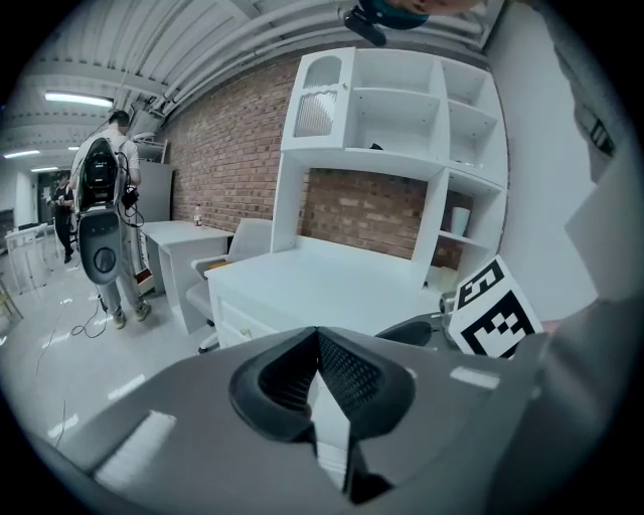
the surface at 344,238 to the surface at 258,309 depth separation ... 56.7 cm.
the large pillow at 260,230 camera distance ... Not in the image.
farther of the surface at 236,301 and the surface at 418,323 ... The surface at 236,301.
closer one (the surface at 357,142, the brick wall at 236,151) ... The surface at 357,142.
